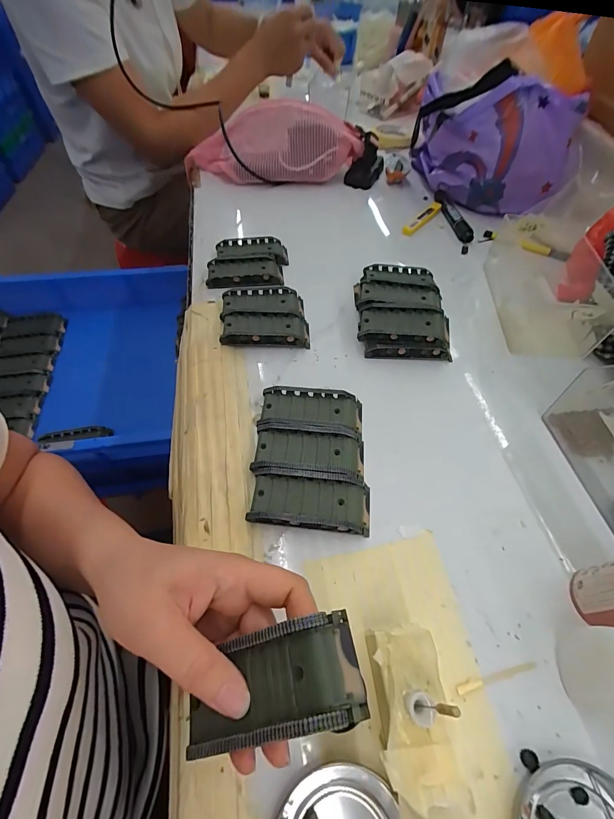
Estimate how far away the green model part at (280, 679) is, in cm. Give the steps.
Opposite edges: (189, 713), (364, 680)
Real size: about 8.7 cm
Apparent size = sqrt((364 - 189)^2 + (713 - 680)^2) = 178 px
Focal length: about 360 px
Distance from the camera = focal length * real size / apparent size = 360 * 8.7 / 178 = 17.6 cm
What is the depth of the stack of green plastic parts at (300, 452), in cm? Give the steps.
Opposite edges: (309, 388), (310, 529)
Real size: about 12.5 cm
Apparent size = sqrt((310 - 309)^2 + (529 - 388)^2) = 141 px
Distance from the camera = focal length * real size / apparent size = 360 * 12.5 / 141 = 31.9 cm
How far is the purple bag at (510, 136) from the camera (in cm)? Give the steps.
Opposite edges: (411, 149), (572, 149)
Real size: about 24.8 cm
Apparent size = 572 - 411 = 161 px
Distance from the camera = focal length * real size / apparent size = 360 * 24.8 / 161 = 55.5 cm
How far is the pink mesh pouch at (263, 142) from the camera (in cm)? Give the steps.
Opposite edges: (188, 153), (363, 151)
Real size: about 30.2 cm
Apparent size = sqrt((363 - 188)^2 + (153 - 151)^2) = 175 px
Distance from the camera = focal length * real size / apparent size = 360 * 30.2 / 175 = 62.1 cm
